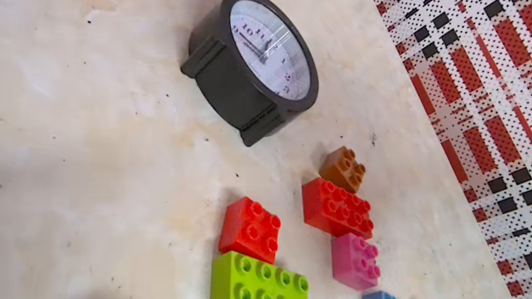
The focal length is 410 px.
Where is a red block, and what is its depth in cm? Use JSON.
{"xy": [248, 236], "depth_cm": 24.9}
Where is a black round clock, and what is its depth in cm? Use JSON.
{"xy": [240, 83], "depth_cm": 28.9}
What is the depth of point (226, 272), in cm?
23.6
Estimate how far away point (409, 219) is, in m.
0.443
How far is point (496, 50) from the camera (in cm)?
61.9
